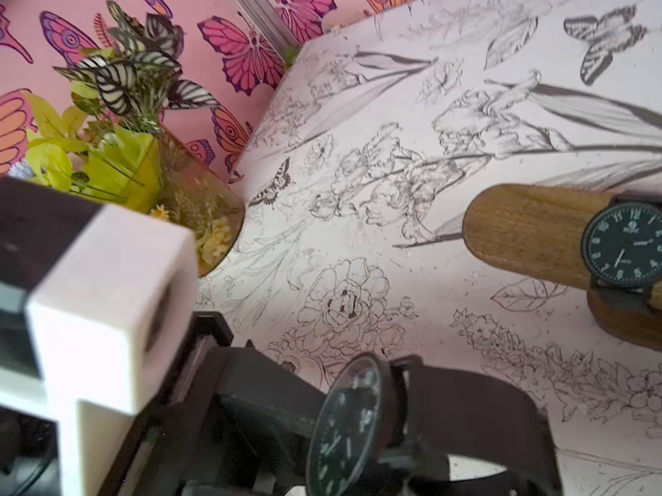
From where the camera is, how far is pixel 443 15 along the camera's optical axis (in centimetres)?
59.2

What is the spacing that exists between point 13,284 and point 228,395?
84 mm

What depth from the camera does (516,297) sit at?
0.34 m

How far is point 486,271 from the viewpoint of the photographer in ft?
1.19

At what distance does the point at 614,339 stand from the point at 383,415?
24.0 cm

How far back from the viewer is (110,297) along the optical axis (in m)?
0.08

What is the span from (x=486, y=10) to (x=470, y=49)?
0.184 ft

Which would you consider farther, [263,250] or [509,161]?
[263,250]

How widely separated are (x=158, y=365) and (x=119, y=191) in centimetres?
50.7

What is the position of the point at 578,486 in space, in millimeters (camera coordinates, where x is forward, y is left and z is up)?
(253, -144, -130)

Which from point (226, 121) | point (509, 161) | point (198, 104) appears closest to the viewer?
point (509, 161)

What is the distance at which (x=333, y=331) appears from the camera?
43.1cm

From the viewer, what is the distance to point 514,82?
45.0 centimetres

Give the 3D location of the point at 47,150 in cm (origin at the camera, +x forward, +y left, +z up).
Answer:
(47.7, 31.2, 9.9)

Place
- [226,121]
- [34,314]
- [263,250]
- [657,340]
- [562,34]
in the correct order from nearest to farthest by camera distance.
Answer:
1. [34,314]
2. [657,340]
3. [562,34]
4. [263,250]
5. [226,121]

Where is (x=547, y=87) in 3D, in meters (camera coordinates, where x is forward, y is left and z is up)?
(0.423, -0.201, 0.137)

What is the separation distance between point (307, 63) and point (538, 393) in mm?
649

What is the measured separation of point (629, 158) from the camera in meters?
0.34

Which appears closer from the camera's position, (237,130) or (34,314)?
(34,314)

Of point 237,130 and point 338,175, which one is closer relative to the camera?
point 338,175

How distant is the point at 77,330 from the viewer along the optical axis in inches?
2.91

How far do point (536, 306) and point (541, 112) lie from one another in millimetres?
182

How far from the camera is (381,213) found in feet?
1.55
